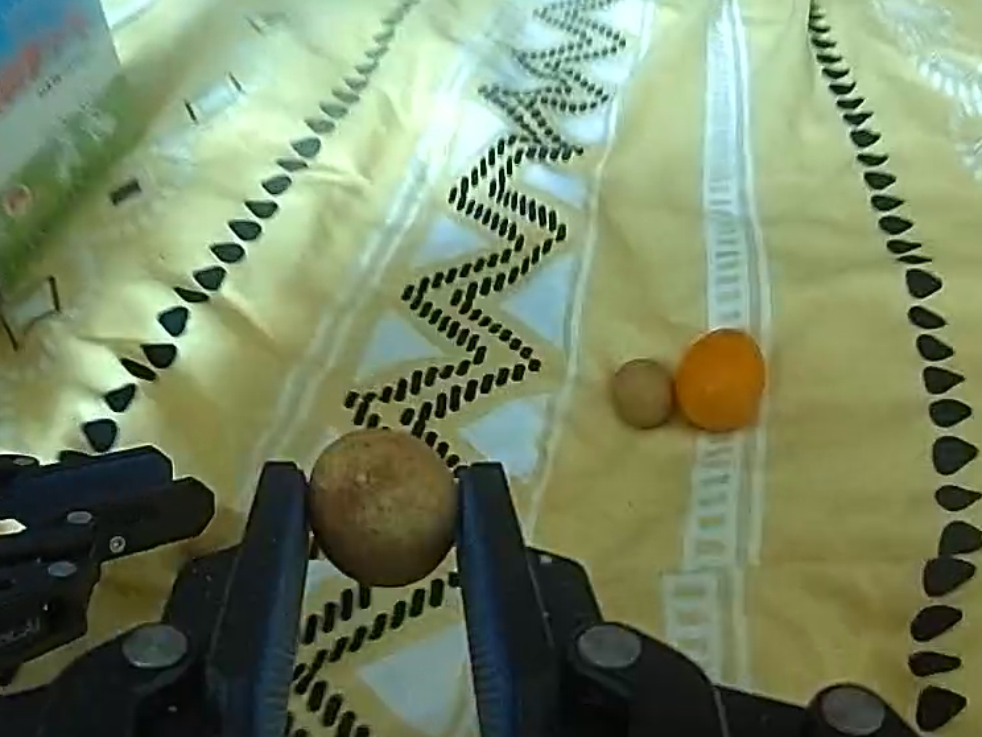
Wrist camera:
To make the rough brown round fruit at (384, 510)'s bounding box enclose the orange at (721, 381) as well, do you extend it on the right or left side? right
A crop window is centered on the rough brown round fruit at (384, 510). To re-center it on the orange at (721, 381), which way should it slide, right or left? right
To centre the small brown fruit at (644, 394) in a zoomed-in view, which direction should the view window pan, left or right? right
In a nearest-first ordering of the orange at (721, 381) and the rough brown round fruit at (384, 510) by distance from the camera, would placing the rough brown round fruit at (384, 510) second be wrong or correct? wrong
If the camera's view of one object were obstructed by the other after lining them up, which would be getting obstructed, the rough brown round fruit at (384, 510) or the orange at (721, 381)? the orange
